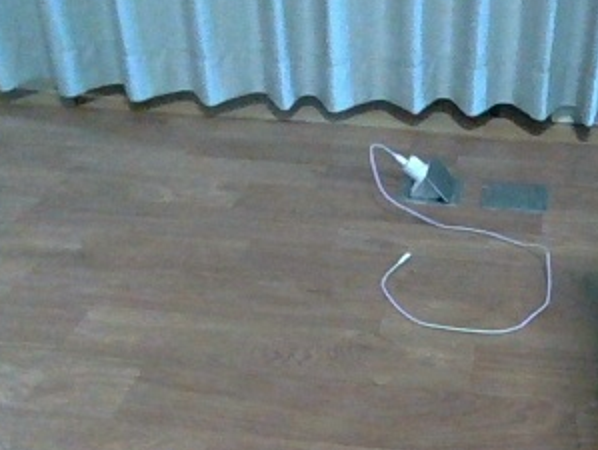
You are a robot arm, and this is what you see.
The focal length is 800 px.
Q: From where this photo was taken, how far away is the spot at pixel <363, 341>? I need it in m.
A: 1.054
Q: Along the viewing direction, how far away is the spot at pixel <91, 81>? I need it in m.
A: 1.919
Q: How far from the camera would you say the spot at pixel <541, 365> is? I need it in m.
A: 0.987
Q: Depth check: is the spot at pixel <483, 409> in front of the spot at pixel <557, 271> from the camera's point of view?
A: yes
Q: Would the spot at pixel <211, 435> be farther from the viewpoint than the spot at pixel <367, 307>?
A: no
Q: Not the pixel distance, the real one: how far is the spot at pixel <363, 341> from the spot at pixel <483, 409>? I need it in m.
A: 0.201
